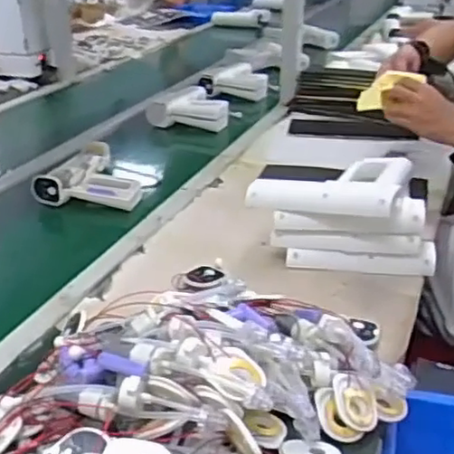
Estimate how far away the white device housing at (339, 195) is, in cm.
93.6
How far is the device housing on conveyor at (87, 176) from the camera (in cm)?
119.8
